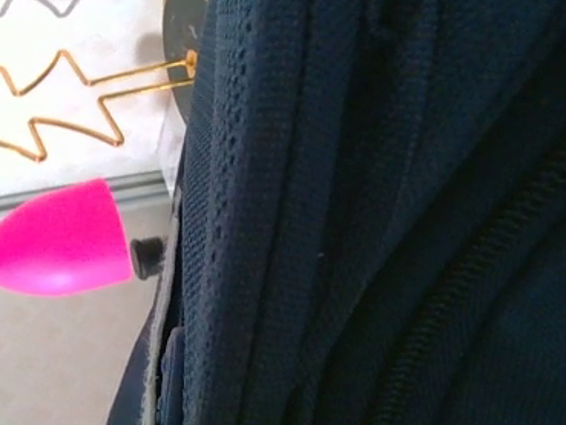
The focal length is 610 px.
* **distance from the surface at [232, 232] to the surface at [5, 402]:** 73.1 cm.
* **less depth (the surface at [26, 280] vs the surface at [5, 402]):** The surface at [26, 280].
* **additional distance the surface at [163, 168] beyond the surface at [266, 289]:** 74.7 cm.
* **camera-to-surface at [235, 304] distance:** 6.3 cm.
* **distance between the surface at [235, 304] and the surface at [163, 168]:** 76.7 cm.
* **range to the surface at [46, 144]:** 70.9 cm.
